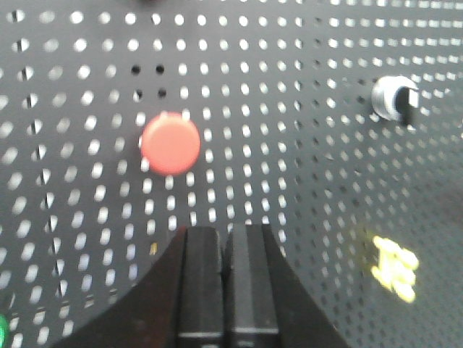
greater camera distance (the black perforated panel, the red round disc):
The black perforated panel.
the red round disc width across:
3.9 cm.
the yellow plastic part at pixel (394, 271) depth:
32.7 cm.
